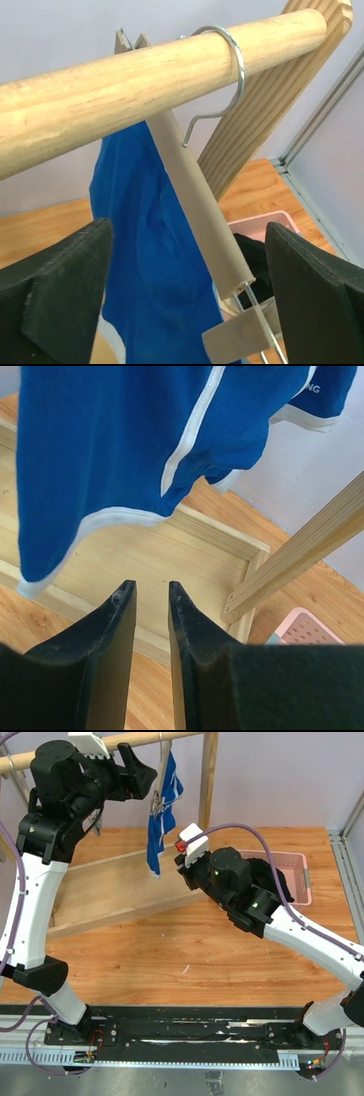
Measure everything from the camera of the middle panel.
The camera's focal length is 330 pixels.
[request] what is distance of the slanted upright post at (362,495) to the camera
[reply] Approximately 25.0 cm
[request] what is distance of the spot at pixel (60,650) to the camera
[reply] Approximately 7.1 cm
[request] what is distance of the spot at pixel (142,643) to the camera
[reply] Approximately 41.7 cm
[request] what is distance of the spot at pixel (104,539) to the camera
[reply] Approximately 52.0 cm
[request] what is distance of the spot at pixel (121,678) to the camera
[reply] Approximately 10.0 cm
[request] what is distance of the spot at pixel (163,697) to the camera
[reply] Approximately 42.8 cm
